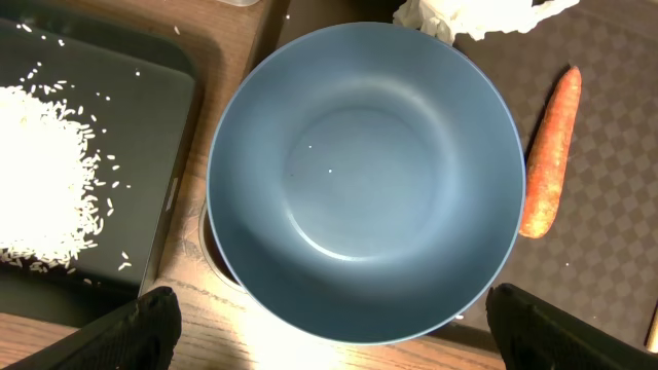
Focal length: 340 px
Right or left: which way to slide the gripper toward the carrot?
right

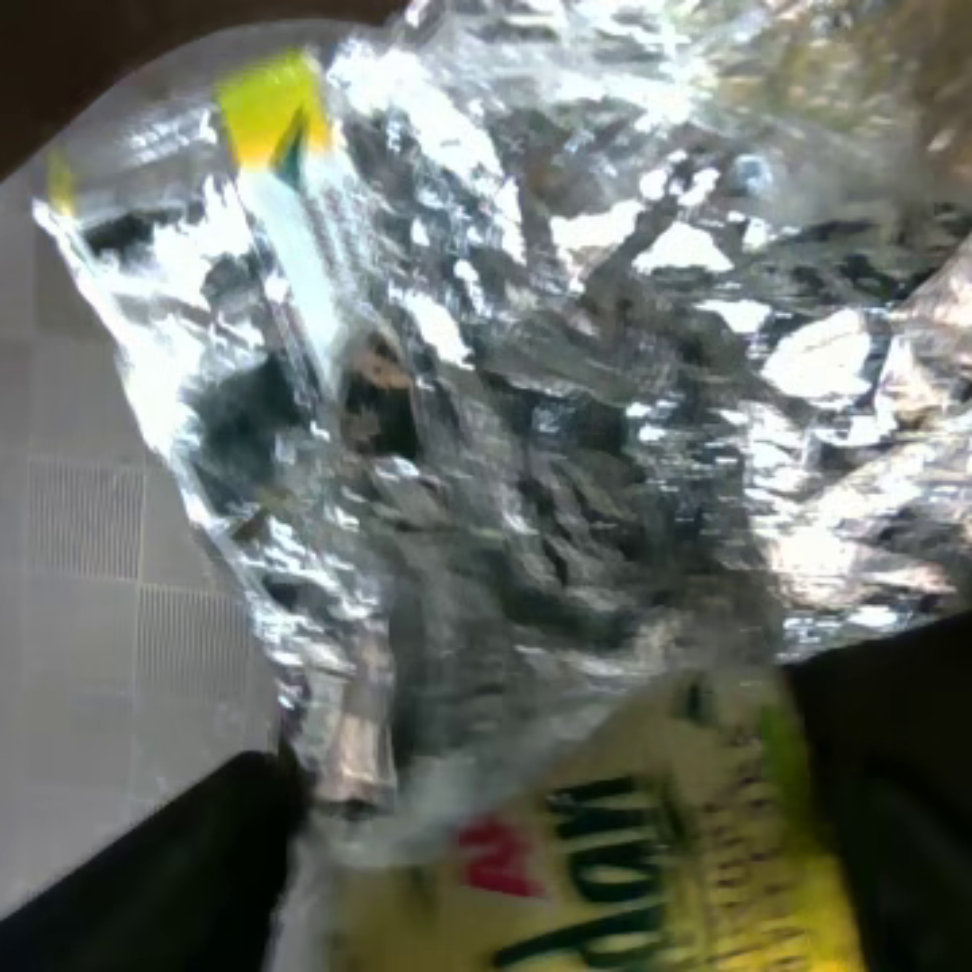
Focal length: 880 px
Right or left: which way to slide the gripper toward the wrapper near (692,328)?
right

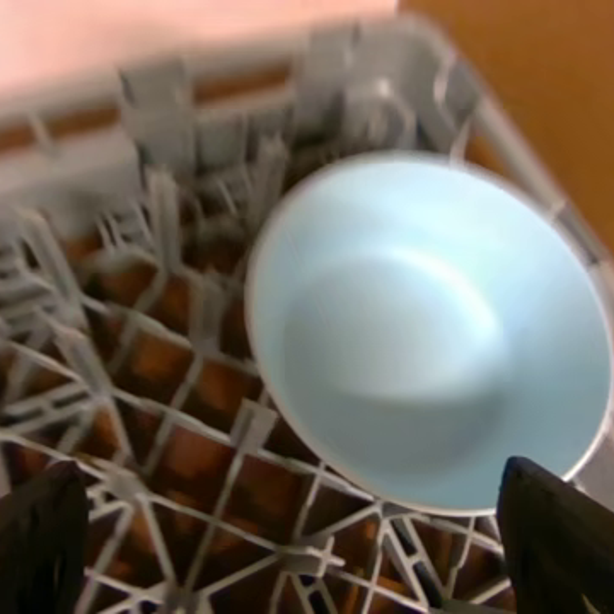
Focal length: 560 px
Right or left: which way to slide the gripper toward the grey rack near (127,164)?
left

